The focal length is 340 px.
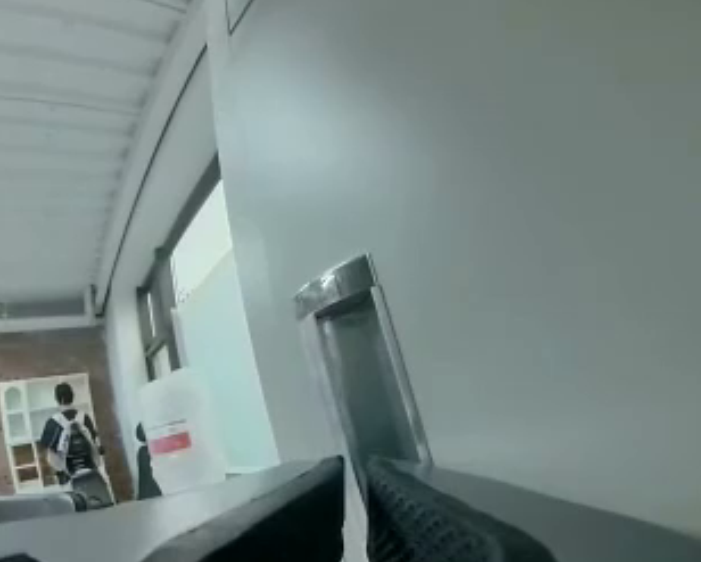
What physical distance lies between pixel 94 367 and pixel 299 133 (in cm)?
469.8

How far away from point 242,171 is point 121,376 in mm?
3814

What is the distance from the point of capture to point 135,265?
9.891 ft

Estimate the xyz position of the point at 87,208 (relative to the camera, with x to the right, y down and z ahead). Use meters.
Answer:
(-2.158, -0.624, 2.439)

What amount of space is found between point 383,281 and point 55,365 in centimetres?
477.4

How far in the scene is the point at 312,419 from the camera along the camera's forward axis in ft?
0.419

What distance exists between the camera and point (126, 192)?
7.109ft

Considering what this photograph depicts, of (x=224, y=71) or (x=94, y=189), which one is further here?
(x=94, y=189)

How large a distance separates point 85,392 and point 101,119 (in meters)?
3.231

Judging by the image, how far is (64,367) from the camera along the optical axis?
130.55 inches

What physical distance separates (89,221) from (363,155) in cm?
341.0

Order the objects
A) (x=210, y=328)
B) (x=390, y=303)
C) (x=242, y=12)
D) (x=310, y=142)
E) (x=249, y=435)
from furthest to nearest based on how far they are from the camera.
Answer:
(x=210, y=328) > (x=249, y=435) > (x=242, y=12) > (x=310, y=142) > (x=390, y=303)

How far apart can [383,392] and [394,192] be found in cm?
6.6

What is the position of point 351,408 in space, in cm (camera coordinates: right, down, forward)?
(0.0, 4.3, 11.3)

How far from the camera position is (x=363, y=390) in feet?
0.368

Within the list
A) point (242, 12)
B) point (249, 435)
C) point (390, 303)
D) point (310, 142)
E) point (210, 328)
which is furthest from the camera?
point (210, 328)

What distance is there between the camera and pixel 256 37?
0.164m

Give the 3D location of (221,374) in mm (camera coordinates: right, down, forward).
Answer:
(-786, 564, 1989)

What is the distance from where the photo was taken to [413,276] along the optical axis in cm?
10.8

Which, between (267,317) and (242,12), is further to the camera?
(242,12)

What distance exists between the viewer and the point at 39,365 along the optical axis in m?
3.140

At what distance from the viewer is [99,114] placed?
1.716 m

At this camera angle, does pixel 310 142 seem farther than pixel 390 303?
Yes
